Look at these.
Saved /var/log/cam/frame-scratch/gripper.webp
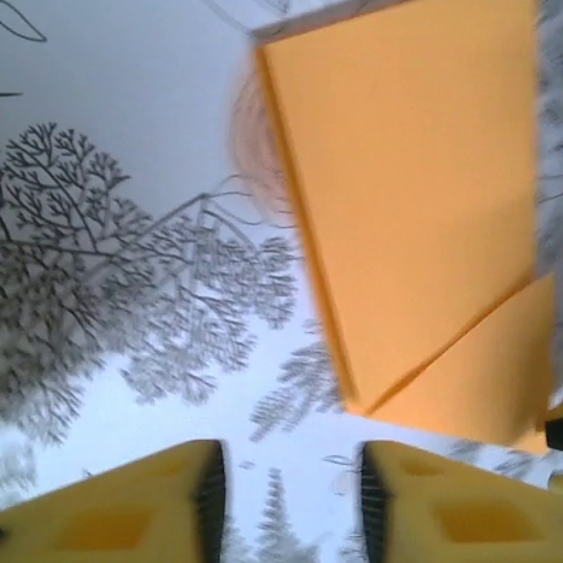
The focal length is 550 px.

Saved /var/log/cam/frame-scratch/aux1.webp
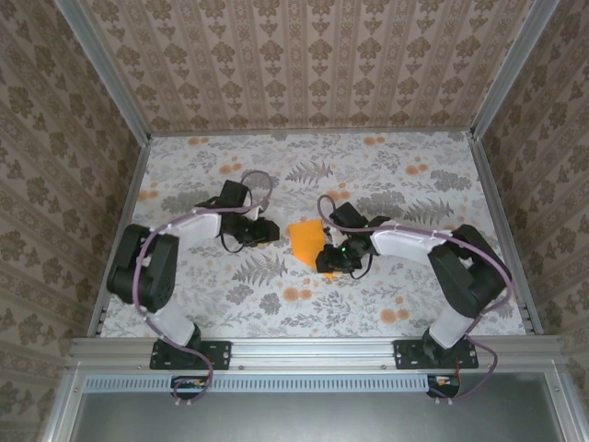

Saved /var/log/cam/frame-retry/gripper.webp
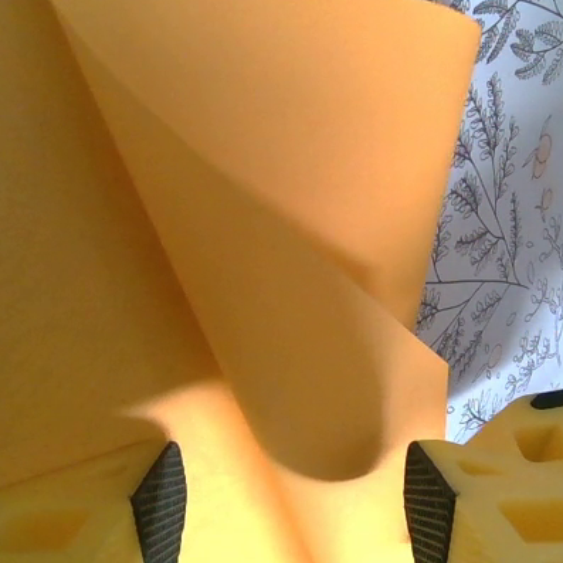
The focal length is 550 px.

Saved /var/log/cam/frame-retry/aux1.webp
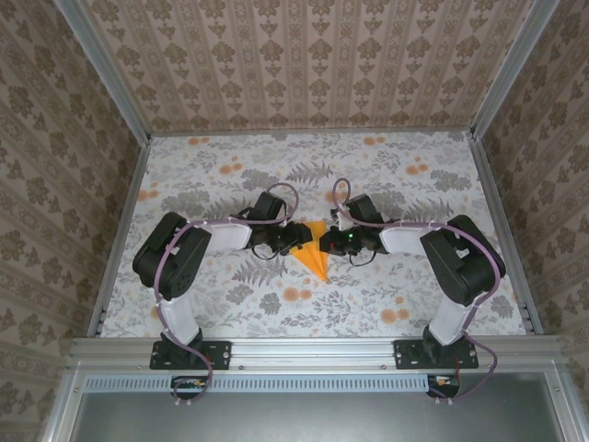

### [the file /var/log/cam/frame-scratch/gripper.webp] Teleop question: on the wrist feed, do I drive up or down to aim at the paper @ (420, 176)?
Up

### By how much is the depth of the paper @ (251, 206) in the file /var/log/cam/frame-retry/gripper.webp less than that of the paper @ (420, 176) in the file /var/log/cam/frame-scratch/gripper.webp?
6.9 centimeters

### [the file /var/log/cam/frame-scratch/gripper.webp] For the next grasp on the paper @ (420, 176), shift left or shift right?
Right

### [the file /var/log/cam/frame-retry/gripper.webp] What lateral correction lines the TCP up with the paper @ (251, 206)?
Left 0.7 centimeters

